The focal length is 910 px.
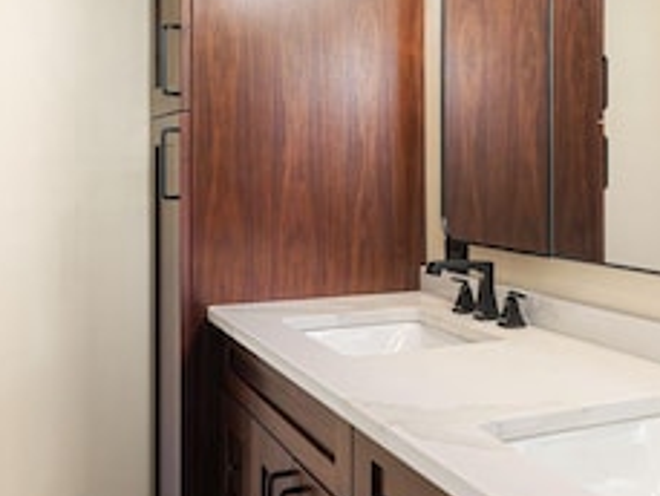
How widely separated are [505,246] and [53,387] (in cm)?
135

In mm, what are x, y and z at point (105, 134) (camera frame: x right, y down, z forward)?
(-614, -331, 2693)

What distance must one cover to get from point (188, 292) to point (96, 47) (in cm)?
81

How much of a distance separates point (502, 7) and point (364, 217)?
0.71 m

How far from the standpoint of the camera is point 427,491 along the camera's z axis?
1195 mm

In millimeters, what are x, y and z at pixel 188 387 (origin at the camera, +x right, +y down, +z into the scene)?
(-324, 328, 2365)

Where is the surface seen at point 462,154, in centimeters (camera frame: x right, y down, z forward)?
(34, -24, 226)

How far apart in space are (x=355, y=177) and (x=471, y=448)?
1.38 meters

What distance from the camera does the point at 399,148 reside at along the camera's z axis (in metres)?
2.49

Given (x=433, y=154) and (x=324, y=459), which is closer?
(x=324, y=459)

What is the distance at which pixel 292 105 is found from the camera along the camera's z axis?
2.38 meters

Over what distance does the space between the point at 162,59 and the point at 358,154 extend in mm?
583

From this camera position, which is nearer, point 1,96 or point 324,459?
point 324,459

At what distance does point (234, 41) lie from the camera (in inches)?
91.0

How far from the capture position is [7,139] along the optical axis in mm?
2620

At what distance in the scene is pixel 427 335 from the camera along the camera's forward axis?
7.22 ft

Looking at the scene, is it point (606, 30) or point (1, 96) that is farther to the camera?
point (1, 96)

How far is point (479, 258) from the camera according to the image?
228 cm

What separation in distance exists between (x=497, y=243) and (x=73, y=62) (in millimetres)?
1316

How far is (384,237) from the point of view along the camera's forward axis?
2.50m

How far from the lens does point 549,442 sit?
1.31 meters
